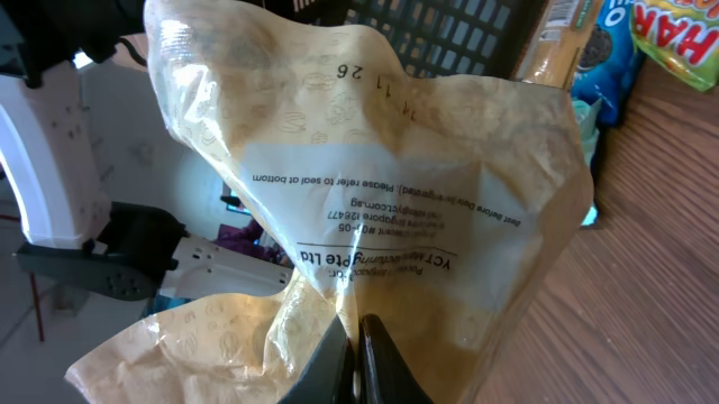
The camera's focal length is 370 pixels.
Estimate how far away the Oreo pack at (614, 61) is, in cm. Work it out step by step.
True span ~ 5.2 cm
Edges: (585, 50), (637, 71)
Span in pixels = sqrt((637 - 585)**2 + (71 - 50)**2) = 56 px
Distance = focal length * true span / span in pixels = 370 * 5.2 / 56 = 34.4 cm
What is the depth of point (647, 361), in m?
0.254
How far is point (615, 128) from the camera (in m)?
0.329
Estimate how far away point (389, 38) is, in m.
0.441
